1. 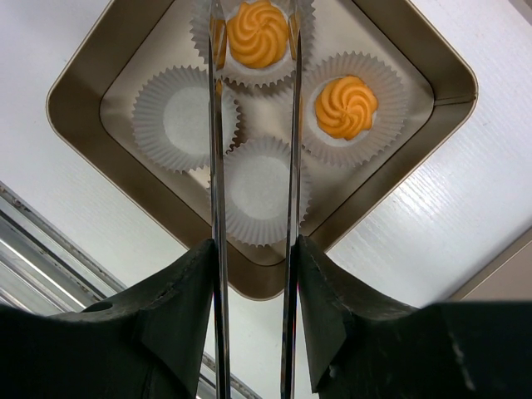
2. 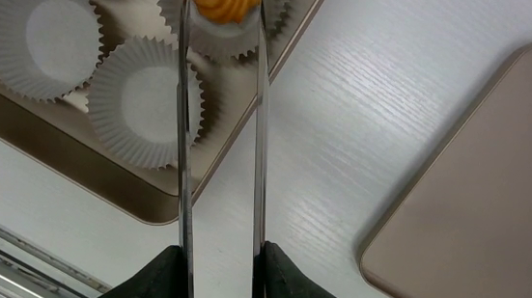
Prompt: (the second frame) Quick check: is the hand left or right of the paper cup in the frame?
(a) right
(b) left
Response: (a)

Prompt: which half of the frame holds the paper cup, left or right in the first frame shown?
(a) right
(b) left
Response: (b)

